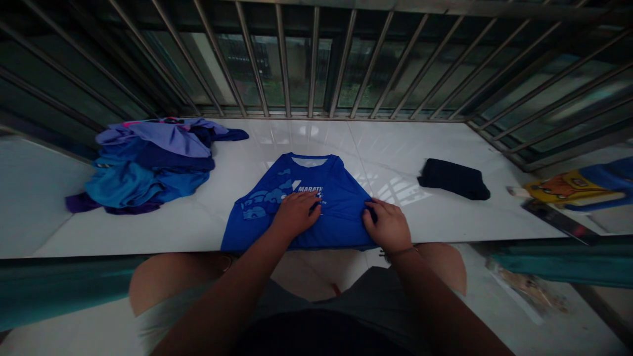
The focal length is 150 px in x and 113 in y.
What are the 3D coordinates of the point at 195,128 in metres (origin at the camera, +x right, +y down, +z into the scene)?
(-0.401, -0.203, 0.530)

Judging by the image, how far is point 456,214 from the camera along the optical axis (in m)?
0.79

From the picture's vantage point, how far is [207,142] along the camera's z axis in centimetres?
55.8

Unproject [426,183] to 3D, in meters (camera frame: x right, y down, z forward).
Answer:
(0.373, 0.045, 0.498)

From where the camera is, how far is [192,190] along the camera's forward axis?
0.44 m

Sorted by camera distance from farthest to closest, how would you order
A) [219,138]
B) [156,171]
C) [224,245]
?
[219,138] > [156,171] > [224,245]

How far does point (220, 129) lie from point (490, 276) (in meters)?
1.84

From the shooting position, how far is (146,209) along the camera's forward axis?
40.9cm

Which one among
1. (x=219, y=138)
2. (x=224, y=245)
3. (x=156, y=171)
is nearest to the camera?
(x=224, y=245)

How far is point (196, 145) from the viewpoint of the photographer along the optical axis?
45.7 cm

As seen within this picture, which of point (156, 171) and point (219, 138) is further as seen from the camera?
point (219, 138)

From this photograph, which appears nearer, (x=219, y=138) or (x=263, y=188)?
(x=263, y=188)

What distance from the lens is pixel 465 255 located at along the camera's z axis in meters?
1.02

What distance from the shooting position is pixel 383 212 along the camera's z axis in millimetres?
391

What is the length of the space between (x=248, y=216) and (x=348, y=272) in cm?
82.6

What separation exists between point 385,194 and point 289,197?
1063 mm

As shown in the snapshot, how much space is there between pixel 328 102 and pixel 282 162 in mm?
478

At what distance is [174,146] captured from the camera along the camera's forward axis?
0.41m

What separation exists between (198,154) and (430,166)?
0.75 m

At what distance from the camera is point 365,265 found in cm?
88.4

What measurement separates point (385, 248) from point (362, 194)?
18.9 cm

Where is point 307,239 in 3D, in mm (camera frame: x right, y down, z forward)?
(-12, 221, 389)
